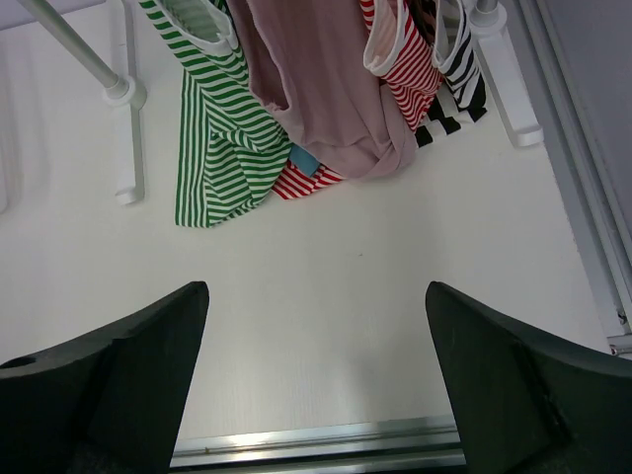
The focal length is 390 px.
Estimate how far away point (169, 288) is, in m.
0.498
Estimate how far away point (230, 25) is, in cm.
27.4
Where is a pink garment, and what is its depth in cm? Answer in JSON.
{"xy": [303, 46], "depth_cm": 37.4}
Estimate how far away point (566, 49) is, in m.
0.514
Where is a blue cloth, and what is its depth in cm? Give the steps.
Pixel: (301, 158)
Opposite edges: (291, 149), (314, 172)
Size in pixels = √((314 - 291)² + (172 - 149)²) = 33 px
Physical size ≈ 4.0 cm
Distance = focal length · physical size / size in pixels = 390 · 4.0 / 33 = 47.3 cm
